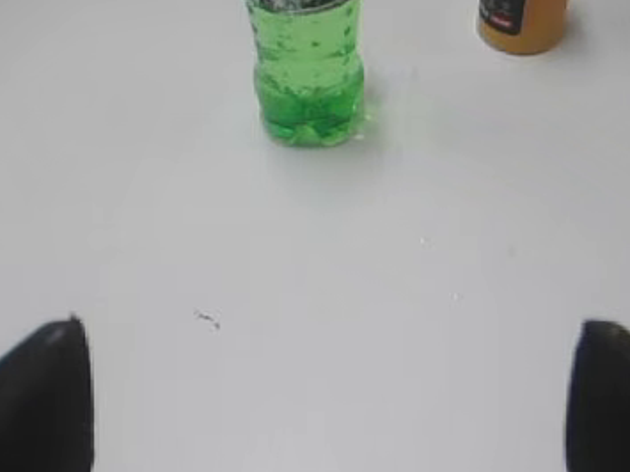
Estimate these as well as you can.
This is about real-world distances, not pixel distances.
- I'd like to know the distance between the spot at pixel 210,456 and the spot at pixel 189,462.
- 0.8 cm
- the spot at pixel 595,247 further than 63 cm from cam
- No
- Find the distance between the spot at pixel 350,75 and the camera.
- 42.6 cm
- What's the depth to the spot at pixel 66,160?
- 44.7 cm
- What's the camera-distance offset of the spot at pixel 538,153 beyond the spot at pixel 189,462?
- 10.2 cm
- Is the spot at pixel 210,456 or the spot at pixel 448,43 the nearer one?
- The spot at pixel 210,456
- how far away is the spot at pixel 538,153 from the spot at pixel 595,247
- 6.3 cm
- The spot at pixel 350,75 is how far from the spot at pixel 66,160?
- 15.3 cm
